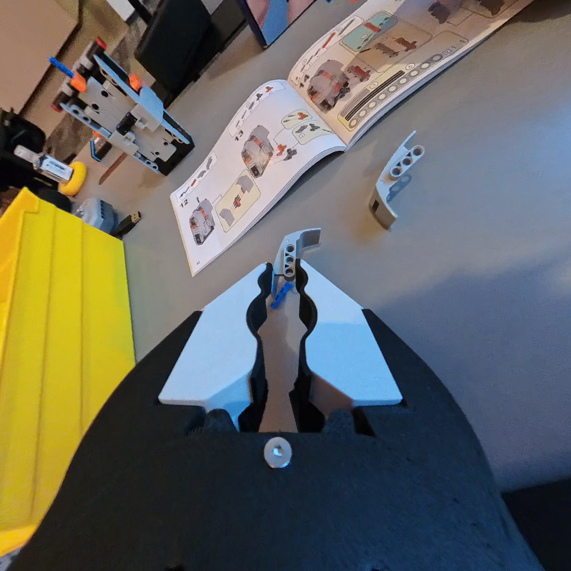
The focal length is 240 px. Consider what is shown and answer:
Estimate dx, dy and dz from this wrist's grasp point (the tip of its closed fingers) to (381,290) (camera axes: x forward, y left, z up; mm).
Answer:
(1, -62, -18)

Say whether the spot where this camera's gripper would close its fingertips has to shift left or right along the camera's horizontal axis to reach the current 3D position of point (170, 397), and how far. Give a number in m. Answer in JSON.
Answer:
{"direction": "left", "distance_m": 0.031}

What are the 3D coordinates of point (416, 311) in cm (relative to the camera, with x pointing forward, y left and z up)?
(14.1, -7.7, -1.6)

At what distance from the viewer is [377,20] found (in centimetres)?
20.5

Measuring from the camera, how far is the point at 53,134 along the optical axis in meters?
3.557

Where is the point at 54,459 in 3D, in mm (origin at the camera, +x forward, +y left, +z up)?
(161, 155, -117)

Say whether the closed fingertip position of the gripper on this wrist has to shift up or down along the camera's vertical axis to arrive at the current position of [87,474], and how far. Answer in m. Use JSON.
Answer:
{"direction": "down", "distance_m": 0.054}

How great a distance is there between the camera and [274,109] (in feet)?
0.725

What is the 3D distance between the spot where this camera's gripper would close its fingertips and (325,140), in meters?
0.111

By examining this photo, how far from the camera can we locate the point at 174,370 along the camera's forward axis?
0.072 meters

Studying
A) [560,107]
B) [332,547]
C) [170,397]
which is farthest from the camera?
[560,107]

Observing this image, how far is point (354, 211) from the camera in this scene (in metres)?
0.176

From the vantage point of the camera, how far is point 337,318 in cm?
9.1

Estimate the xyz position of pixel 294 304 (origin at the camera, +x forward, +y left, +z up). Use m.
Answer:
(0.181, -0.007, -0.014)

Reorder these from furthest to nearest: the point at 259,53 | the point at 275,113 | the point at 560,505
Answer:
the point at 259,53
the point at 275,113
the point at 560,505

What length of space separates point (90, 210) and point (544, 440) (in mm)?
469

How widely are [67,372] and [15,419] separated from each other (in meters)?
0.042

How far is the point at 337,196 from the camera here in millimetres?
186

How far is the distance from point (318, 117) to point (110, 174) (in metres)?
0.383

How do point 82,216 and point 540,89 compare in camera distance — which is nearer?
point 540,89

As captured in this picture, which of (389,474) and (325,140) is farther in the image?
(325,140)

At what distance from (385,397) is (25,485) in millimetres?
220

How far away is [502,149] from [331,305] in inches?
5.75

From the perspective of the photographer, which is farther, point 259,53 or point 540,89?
point 259,53

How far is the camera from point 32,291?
0.201 meters

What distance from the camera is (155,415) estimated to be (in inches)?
2.40

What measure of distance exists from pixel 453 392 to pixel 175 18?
20.61 inches
